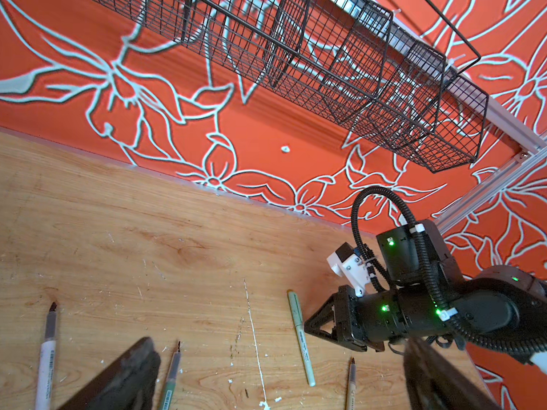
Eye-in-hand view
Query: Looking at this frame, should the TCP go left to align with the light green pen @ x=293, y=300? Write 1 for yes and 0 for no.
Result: 0
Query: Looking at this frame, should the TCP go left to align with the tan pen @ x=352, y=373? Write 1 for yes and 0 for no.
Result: 0
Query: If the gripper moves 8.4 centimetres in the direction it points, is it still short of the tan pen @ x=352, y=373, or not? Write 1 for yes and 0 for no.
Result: 1
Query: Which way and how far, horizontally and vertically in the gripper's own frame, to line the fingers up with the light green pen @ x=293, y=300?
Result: 3.6 centimetres right / 25.1 centimetres down
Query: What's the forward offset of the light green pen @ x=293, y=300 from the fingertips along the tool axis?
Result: roughly 26.8 centimetres
